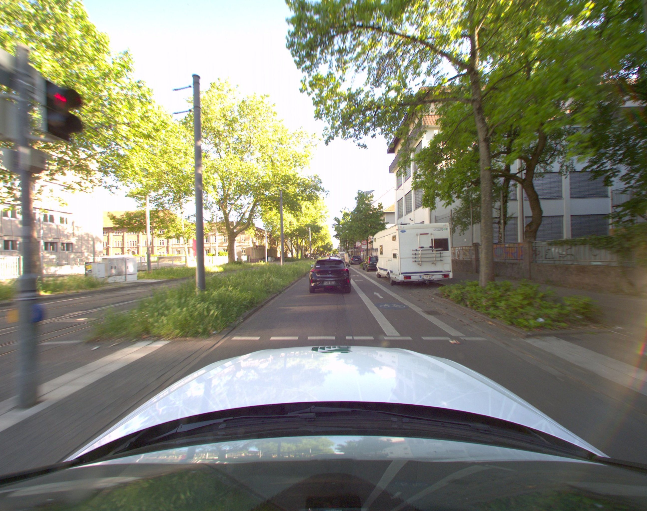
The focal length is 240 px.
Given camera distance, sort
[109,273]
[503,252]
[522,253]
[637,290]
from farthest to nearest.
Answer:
[109,273], [503,252], [522,253], [637,290]

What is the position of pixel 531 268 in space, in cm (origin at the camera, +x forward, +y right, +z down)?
(1049, 883, 61)

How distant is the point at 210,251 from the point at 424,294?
7269cm

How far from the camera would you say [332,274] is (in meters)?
9.15

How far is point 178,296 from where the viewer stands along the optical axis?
20.8ft

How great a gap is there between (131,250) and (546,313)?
302 ft

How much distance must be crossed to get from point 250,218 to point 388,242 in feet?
81.7

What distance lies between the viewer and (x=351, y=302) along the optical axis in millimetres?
8235

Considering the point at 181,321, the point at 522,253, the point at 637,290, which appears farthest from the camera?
the point at 522,253

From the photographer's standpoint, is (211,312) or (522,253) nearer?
(211,312)

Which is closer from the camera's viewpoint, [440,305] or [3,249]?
[440,305]

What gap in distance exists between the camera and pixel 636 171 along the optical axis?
11.2 metres

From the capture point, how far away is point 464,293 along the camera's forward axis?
267 inches

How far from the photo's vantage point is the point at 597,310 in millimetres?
5741

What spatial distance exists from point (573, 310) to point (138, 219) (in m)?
29.0

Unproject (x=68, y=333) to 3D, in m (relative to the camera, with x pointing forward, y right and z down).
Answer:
(5.42, -5.81, 1.75)

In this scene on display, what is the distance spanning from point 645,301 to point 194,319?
11077 millimetres

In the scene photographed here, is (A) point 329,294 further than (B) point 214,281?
Yes

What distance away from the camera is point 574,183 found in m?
20.8

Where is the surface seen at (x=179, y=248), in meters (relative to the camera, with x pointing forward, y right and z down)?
(71.71, -44.15, -1.55)

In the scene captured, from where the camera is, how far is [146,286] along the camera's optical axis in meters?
14.2

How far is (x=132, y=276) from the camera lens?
52.7 ft

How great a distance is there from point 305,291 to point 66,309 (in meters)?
8.24
